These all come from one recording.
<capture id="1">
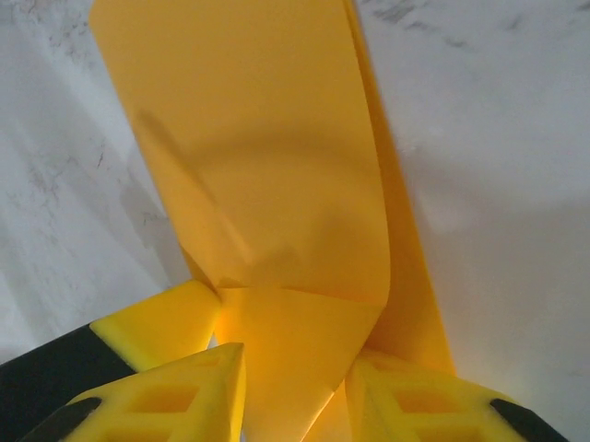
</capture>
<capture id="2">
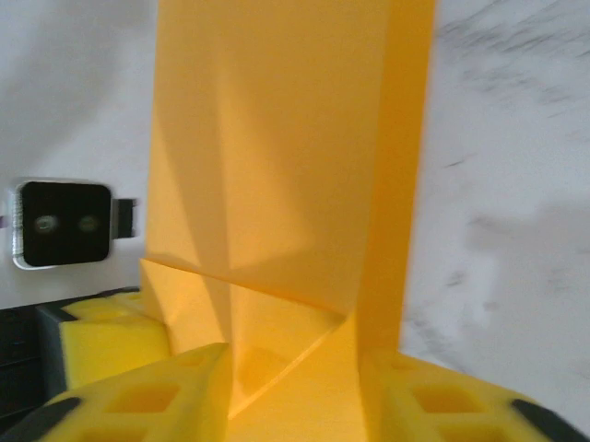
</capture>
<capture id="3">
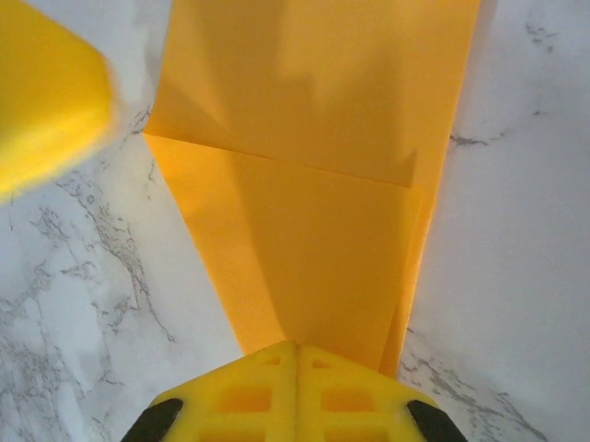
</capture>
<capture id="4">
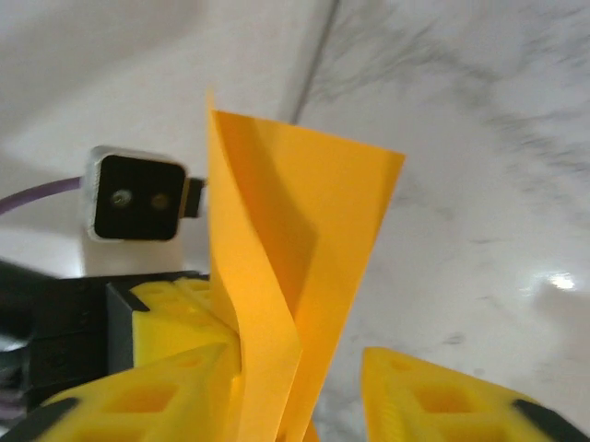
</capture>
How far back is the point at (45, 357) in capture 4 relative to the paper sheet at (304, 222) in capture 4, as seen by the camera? Roughly 1.6 inches.
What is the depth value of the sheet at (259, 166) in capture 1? Roughly 3.7 inches.
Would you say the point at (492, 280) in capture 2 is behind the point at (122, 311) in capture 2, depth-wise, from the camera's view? Yes.
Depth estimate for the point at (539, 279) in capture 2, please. Roughly 6.8 inches.
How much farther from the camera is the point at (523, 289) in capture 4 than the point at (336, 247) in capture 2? 5.2 inches.
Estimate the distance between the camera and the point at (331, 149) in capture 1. Roughly 3.1 inches.
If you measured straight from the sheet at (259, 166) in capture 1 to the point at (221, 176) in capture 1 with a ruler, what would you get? Roughly 0.7 inches.
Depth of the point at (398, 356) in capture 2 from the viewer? Roughly 3.2 inches.
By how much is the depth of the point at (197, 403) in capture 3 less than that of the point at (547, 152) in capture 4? 6.5 inches.
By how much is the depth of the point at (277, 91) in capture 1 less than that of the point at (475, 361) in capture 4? 6.0 inches.
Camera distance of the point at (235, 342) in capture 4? Roughly 4.6 inches.
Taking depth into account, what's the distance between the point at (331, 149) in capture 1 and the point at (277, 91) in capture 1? Roughly 0.7 inches.
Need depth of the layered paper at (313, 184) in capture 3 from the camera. Roughly 3.6 inches.
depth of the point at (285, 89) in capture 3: Roughly 3.8 inches.
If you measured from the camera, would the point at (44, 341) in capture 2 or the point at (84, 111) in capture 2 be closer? The point at (44, 341) in capture 2.
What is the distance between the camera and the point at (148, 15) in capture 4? Roughly 23.0 inches.
